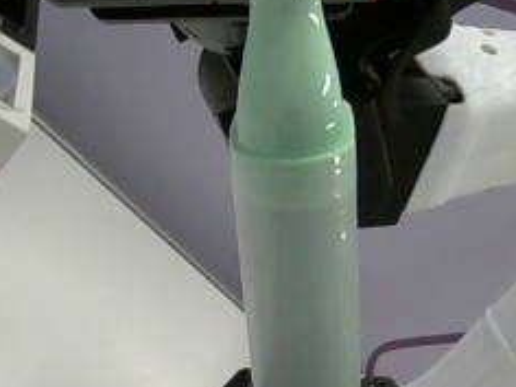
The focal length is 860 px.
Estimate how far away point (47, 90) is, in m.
0.829
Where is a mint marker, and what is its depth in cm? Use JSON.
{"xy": [291, 127], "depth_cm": 8.6}
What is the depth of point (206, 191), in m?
0.845
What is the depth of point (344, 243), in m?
0.095
